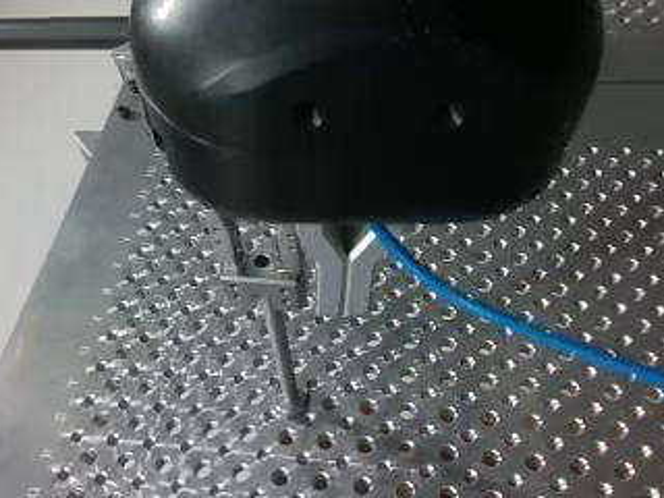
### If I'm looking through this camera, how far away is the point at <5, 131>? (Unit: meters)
0.520

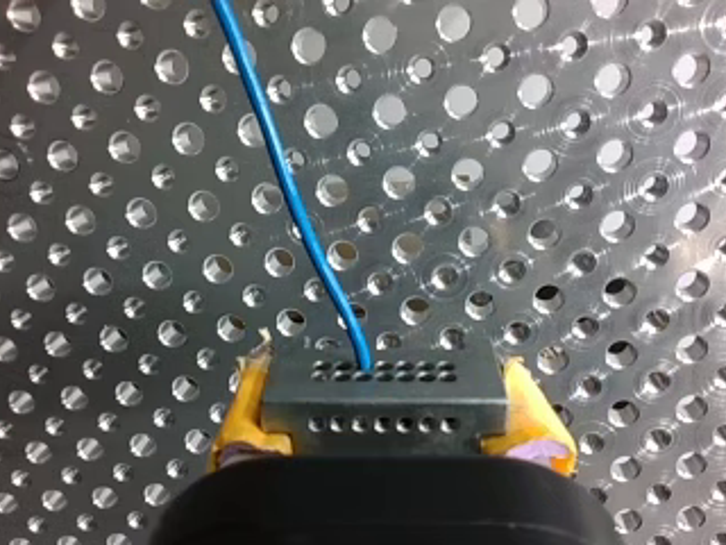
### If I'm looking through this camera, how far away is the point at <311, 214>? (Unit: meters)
0.205

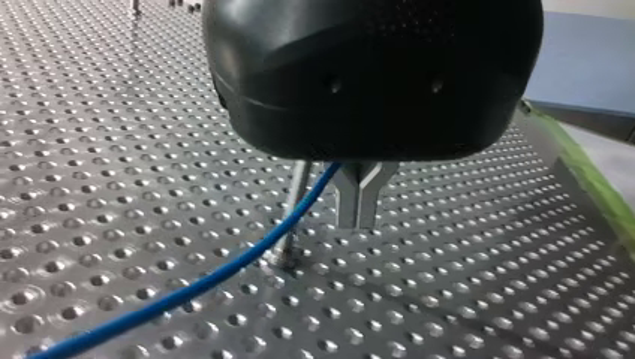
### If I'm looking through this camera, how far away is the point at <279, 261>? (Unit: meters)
0.232

